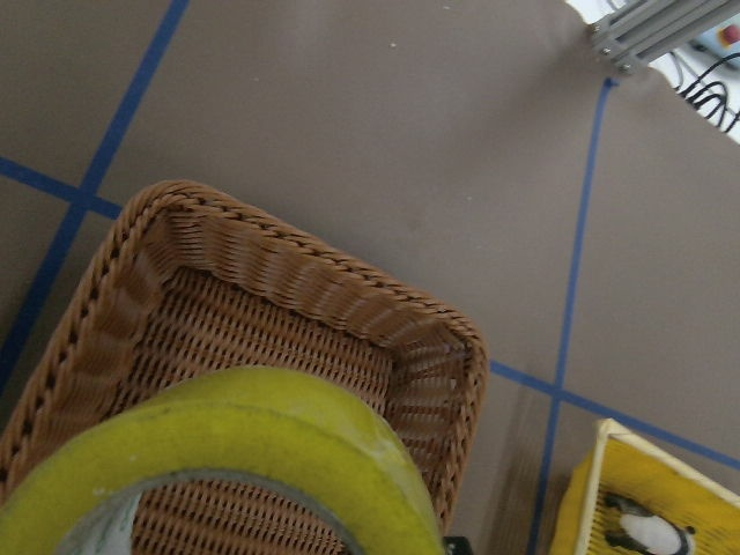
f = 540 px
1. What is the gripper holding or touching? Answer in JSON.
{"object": "curved yellow object, possibly a roll of tape", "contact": "unclear"}
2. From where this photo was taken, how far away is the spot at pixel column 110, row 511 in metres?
Somewhere near 0.129 meters.
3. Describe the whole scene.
A brown wicker basket sits on a grey-brown surface crossed by blue lines, with a curved yellow object close to the camera partly covering it. At the lower right is part of a yellow container with a black and white item inside. A metal profile and some dark cables are visible at the upper right.
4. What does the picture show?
A curved yellow object, close to the camera, is above a brown wicker basket on a grey-brown surface marked with blue lines.
